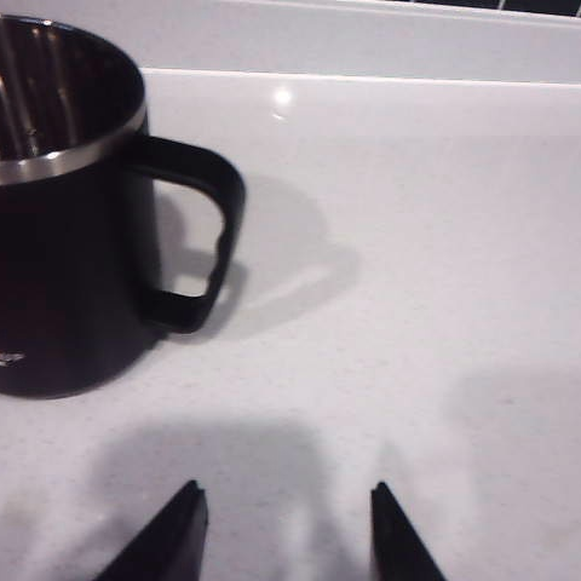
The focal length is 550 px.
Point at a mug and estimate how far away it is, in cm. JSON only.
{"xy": [47, 231], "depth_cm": 15.4}
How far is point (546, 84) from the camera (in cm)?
48.8
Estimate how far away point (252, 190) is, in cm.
31.7
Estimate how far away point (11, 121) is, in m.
0.196
